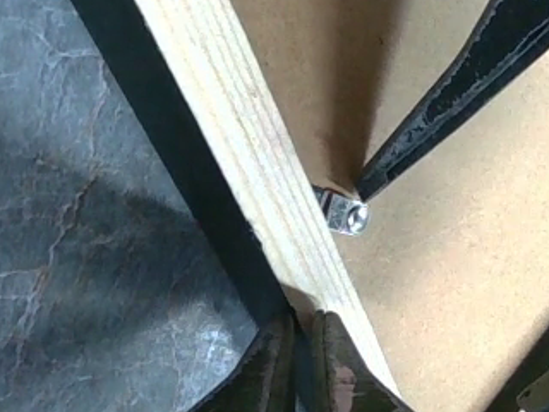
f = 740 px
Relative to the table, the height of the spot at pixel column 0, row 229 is 0 centimeters.
